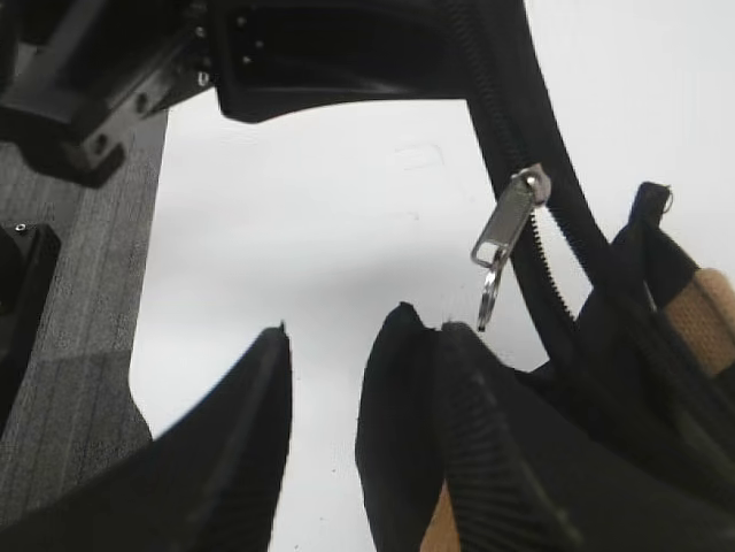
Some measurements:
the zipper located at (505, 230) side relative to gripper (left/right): right
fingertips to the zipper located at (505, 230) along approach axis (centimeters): 3.3
